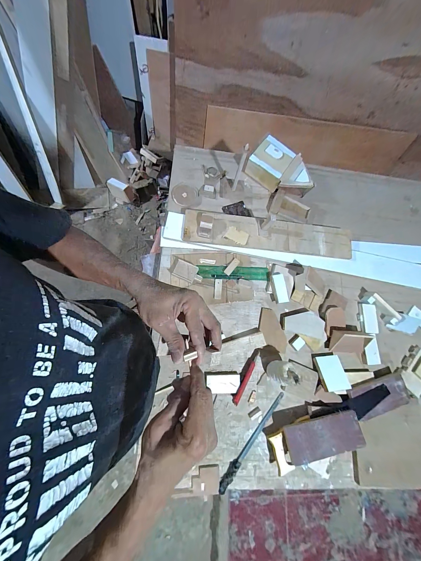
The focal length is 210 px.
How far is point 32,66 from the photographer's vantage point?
920mm

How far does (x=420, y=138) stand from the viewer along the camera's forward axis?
3.970 ft

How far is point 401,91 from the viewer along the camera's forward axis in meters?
1.05

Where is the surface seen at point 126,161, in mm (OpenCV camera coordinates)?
(-538, -759, 1343)

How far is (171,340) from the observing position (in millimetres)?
269

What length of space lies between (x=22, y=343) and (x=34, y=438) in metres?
0.08

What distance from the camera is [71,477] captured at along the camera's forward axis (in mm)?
202

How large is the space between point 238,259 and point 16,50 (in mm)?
1290

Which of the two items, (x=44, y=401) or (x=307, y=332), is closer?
(x=44, y=401)

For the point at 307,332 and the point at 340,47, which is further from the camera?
the point at 340,47

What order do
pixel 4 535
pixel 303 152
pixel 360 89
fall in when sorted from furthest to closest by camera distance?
pixel 303 152
pixel 360 89
pixel 4 535

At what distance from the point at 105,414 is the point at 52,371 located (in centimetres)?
11.0

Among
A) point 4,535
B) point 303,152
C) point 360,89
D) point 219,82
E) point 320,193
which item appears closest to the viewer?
point 4,535

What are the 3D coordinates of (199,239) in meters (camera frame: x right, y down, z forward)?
(-0.038, -0.136, 0.703)

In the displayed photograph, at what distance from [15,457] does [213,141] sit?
134.5 centimetres

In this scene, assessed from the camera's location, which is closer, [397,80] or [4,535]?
[4,535]

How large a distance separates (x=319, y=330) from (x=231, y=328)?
0.28 meters

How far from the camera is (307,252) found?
742 mm

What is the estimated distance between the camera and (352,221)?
831 mm

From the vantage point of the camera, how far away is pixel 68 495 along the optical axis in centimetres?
19.4

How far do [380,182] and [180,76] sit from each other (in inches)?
38.15

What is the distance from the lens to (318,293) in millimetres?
720

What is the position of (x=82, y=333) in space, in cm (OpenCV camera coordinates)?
(-14.7, 6.1, 24.1)
